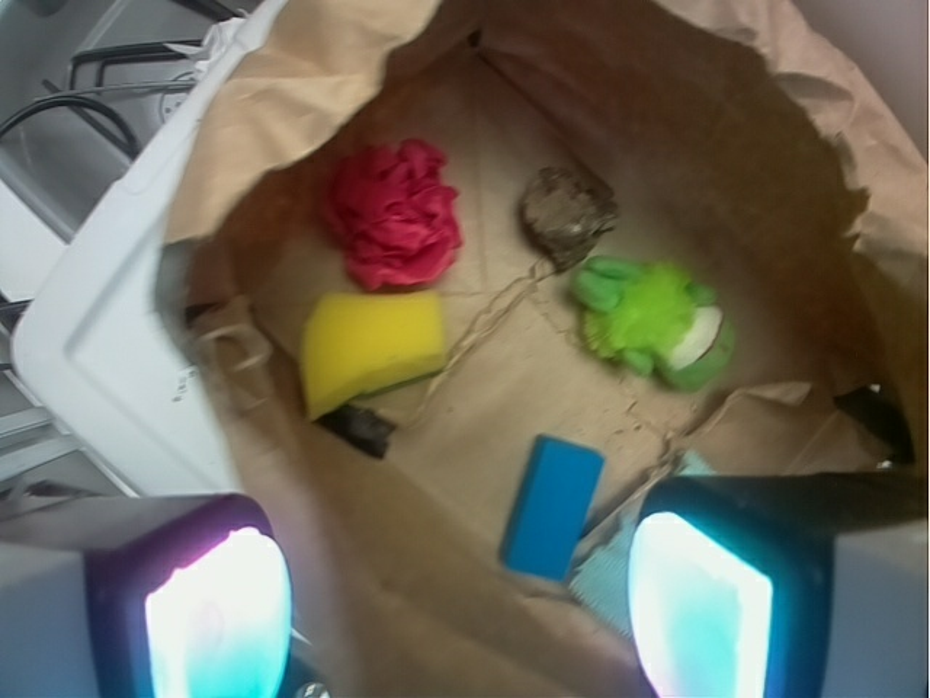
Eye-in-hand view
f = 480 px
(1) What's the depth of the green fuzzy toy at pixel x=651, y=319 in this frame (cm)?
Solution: 18.5 cm
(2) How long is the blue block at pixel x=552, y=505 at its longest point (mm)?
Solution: 61 mm
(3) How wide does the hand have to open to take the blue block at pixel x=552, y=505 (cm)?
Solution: 3.2 cm
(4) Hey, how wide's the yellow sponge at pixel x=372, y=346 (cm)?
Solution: 3.9 cm
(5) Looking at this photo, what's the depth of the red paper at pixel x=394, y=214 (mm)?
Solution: 177 mm
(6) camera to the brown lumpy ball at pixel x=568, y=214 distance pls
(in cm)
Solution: 18.3 cm
